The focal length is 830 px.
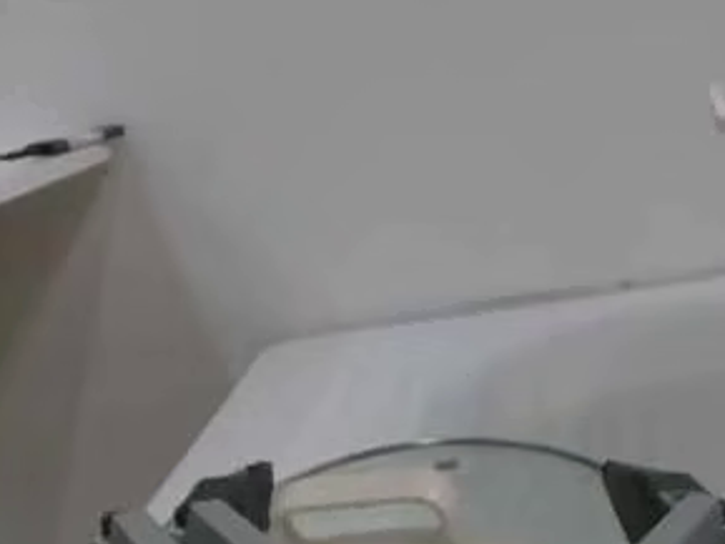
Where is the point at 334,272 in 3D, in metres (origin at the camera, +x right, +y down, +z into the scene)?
(-0.024, 0.000, 0.735)

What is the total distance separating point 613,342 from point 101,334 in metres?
0.48

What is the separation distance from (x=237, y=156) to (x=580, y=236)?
0.987 ft

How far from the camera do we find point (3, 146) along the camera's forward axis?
76.1 centimetres

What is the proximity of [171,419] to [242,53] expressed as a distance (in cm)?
35.9

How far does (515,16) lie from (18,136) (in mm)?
451

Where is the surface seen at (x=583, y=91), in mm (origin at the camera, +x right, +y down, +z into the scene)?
(174, -142, 644)

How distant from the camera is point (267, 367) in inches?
27.85

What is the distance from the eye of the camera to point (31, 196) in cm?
76.8

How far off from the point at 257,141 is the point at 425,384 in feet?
0.86

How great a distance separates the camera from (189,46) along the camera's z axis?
69.8 cm

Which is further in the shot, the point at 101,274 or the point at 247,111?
the point at 101,274

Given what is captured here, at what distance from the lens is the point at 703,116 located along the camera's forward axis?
63.1 centimetres

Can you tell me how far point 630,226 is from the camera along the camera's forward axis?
669 mm

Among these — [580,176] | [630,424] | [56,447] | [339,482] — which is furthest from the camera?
[56,447]

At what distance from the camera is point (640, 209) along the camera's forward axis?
0.66 metres

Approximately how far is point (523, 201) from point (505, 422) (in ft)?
0.74

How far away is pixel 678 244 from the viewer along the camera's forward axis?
665mm

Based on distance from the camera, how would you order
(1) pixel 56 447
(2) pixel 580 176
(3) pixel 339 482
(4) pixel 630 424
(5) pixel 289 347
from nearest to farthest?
(3) pixel 339 482 < (4) pixel 630 424 < (2) pixel 580 176 < (5) pixel 289 347 < (1) pixel 56 447

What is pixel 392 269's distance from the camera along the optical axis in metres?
0.72

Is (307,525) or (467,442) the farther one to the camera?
(467,442)

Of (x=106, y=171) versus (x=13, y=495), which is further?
(x=13, y=495)

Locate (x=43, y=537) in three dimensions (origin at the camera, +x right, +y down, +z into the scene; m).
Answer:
(-0.342, 0.286, 0.894)
